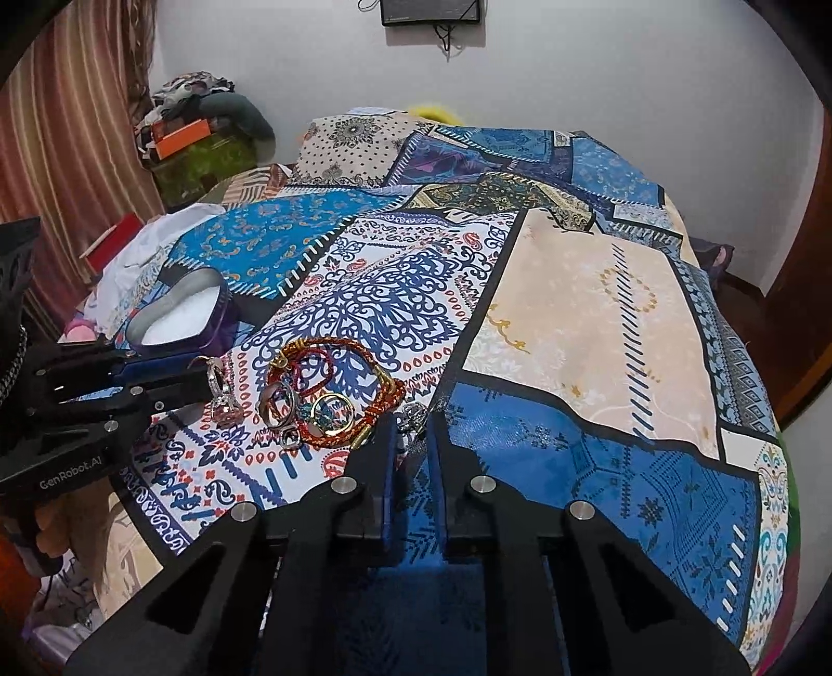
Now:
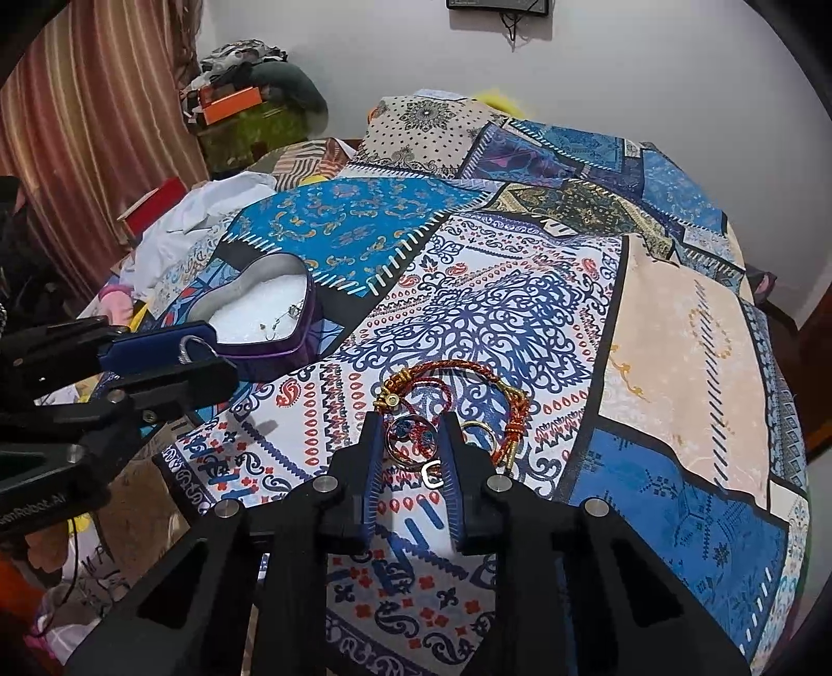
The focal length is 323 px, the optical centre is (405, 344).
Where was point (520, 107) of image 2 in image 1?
[457, 115]
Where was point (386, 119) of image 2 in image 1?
[316, 140]
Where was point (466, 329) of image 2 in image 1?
[335, 304]
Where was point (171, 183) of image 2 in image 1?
[128, 219]
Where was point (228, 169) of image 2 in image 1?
[182, 203]
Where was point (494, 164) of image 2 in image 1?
[420, 171]
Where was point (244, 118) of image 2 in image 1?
[193, 151]
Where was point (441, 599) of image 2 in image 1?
hidden
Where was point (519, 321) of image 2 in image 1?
[385, 292]
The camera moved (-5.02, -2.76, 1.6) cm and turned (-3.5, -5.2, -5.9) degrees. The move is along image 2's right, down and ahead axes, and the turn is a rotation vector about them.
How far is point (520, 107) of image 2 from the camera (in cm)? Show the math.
Same point in image 1: (457, 115)
Lens distortion: too large to triangulate
Estimated depth ≈ 101.7 cm
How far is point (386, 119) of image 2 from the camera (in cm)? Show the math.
Same point in image 1: (316, 140)
Lens distortion: too large to triangulate
Estimated depth ≈ 52.3 cm
